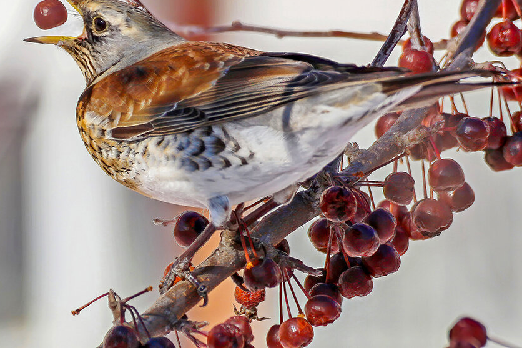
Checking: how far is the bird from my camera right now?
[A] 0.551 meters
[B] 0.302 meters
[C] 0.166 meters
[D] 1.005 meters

A

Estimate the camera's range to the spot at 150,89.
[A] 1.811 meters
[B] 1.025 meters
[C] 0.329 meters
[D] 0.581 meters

D

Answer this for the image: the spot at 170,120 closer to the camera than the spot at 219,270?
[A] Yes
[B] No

B

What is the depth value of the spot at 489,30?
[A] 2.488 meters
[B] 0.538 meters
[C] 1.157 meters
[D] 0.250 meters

B

